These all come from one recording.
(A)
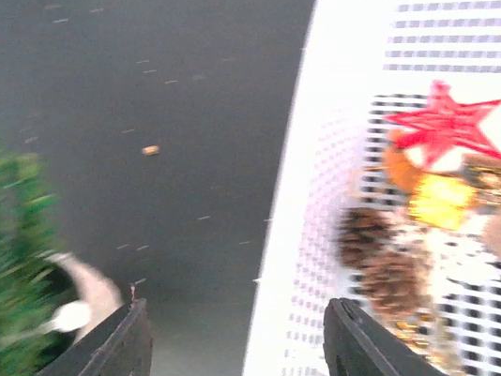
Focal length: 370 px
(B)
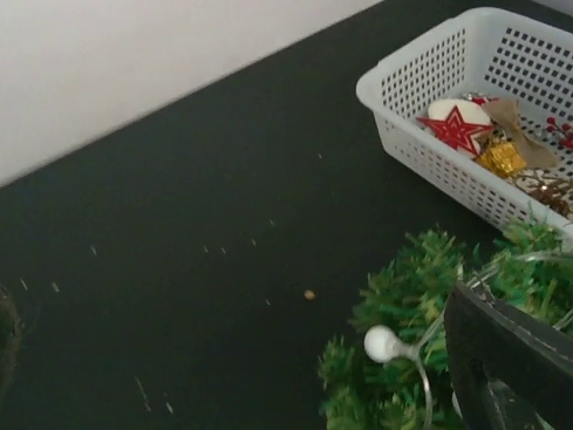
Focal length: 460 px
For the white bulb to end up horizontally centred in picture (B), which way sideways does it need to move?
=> left
